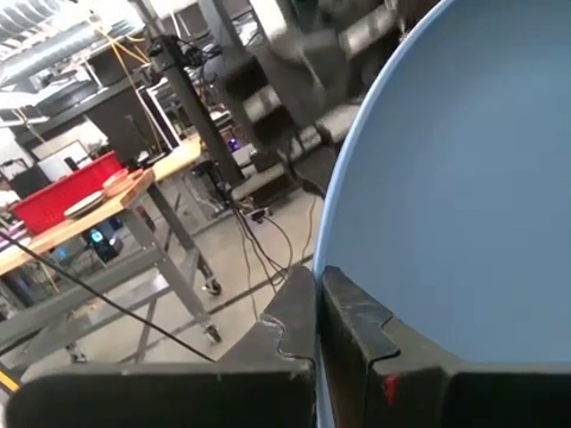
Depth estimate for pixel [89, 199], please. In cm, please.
About 193.6 cm.
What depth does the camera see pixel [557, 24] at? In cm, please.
About 13.0 cm.
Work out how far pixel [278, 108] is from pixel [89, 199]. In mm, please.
About 1941 mm.
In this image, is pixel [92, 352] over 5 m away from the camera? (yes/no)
No.
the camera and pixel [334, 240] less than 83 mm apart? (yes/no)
No.
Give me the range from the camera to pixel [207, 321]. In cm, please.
About 221.4 cm.
